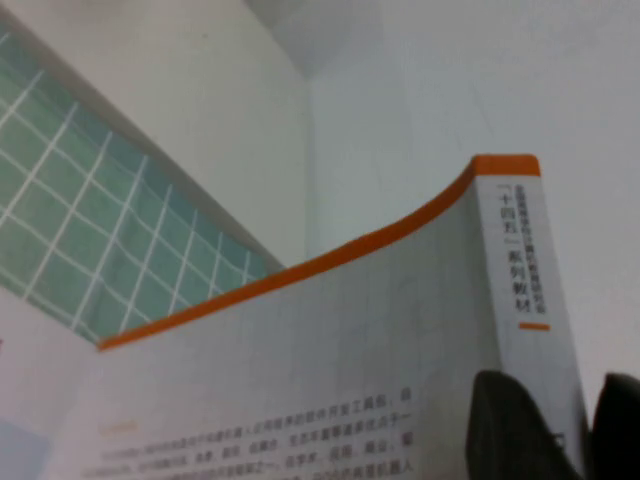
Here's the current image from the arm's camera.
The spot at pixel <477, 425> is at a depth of 4.1 inches.
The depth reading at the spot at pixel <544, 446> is 3.3 inches.
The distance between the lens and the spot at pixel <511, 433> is 3.5 inches.
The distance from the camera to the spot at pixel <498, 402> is 3.8 inches.
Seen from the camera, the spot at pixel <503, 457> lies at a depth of 3.2 inches.
